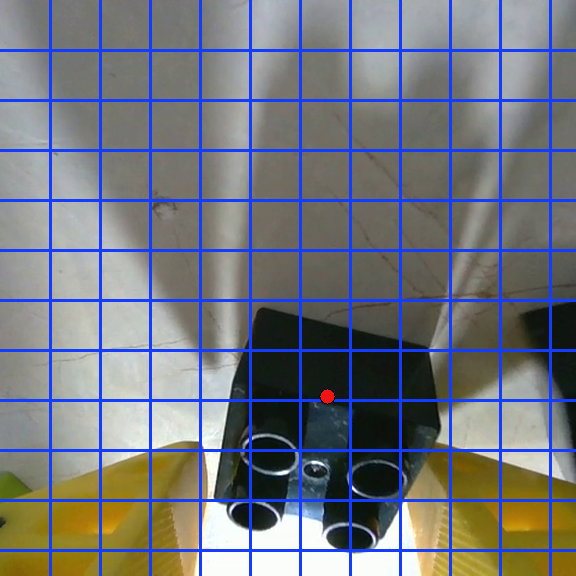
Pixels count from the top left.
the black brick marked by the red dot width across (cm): 3.2
